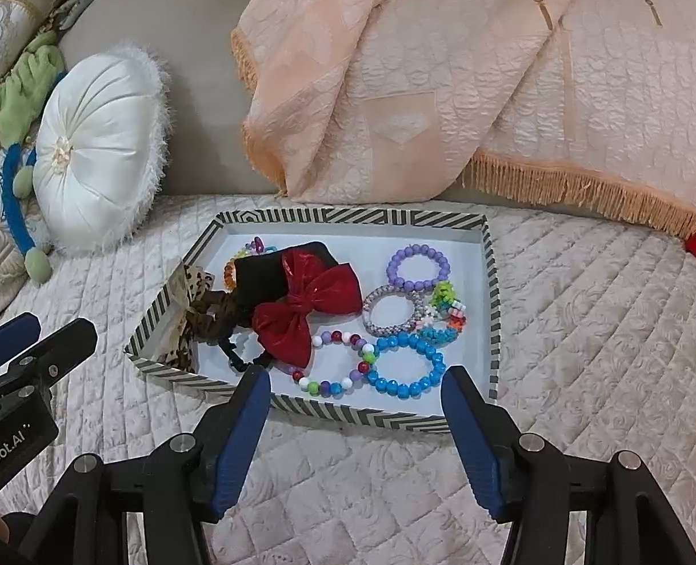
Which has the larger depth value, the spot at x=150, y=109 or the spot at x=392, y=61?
the spot at x=150, y=109
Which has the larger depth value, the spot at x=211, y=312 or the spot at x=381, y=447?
the spot at x=211, y=312
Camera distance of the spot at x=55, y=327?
37.8 centimeters
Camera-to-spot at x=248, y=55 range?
41.2 centimeters
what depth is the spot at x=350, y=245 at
39.4 centimeters
